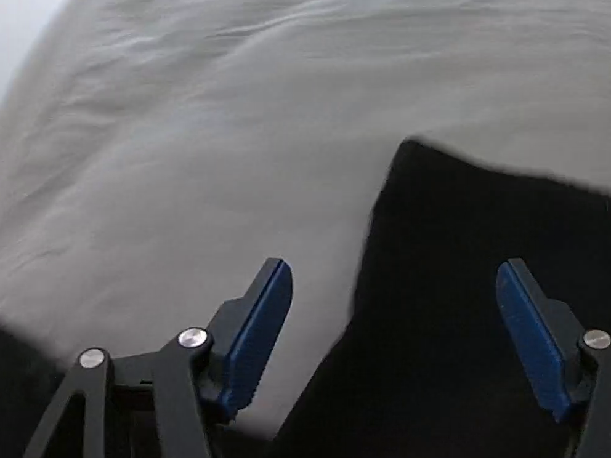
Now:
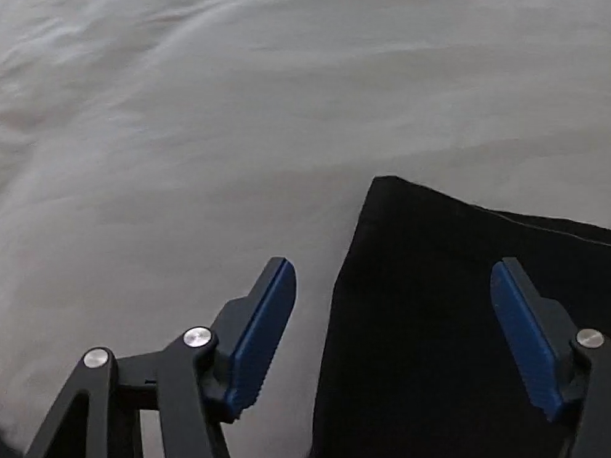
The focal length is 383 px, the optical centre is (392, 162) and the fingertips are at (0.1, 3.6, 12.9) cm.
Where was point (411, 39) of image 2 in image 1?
[430, 50]
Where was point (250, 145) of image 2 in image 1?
[305, 124]
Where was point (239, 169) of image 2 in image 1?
[296, 140]
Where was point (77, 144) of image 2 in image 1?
[158, 124]
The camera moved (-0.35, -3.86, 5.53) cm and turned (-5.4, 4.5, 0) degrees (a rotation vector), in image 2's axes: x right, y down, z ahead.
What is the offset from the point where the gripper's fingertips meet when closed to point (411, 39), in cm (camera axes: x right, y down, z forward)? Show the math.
Same point in image 1: (430, 50)
Lens distortion: small
Without the rotation = (430, 50) rotated by (5.4, -4.5, 0) degrees = (401, 10)
Shift in y = 10 - 39 = -29 px
Pixels from centre = 10 - 162 = -152 px
Depth = (focal length * move down - pixels from centre * move ahead) / shift = (383 * (-3.86) - (-152) * 5.53) / (-29) = (-1478.38 - (-840.56)) / (-29) = -637.82 / (-29) = 22.0 cm
Right of the camera: about 1.1 cm
Down from the camera: about -7.3 cm
From the fingertips = (right, down, depth) - fingertips = (1.1, -7.3, 22.0) - (0.1, 3.6, 12.9) = (1.0, -10.9, 9.1) cm
If I closed now, would that point be between the fingertips? no
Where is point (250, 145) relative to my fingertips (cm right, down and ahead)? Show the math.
Same point in image 1: (305, 124)
Lens distortion: small
Without the rotation = (305, 124) rotated by (5.4, -4.5, 0) degrees = (271, 86)
Shift in y = 86 - 145 = -59 px
Pixels from centre = 86 - 162 = -76 px
Depth = (focal length * move down - pixels from centre * move ahead) / shift = (383 * (-3.86) - (-76) * 5.53) / (-59) = (-1478.38 - (-420.28)) / (-59) = -1058.1 / (-59) = 17.9 cm
Right of the camera: about -7.0 cm
Down from the camera: about -0.8 cm
From the fingertips = (right, down, depth) - fingertips = (-7.0, -0.8, 17.9) - (0.1, 3.6, 12.9) = (-7.1, -4.4, 5.0) cm
If I closed now, would that point be between the fingertips? no
